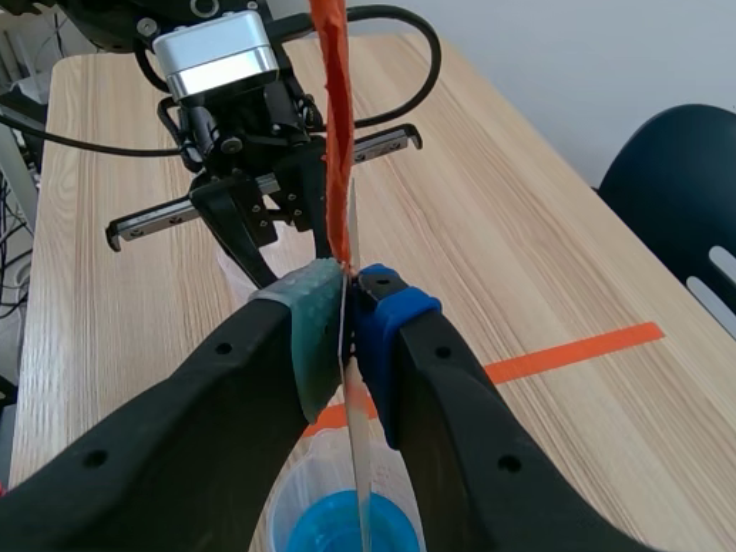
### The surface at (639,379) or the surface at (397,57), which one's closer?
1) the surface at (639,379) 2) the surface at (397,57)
1) the surface at (639,379)

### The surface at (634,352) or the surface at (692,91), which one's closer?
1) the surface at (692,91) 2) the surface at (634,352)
2) the surface at (634,352)

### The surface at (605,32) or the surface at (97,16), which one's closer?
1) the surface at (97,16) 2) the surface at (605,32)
1) the surface at (97,16)

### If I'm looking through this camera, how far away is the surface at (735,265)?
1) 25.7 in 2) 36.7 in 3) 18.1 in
1) 25.7 in

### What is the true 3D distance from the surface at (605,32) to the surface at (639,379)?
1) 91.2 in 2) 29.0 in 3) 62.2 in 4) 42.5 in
2) 29.0 in

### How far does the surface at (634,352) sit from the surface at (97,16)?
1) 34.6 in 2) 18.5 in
2) 18.5 in

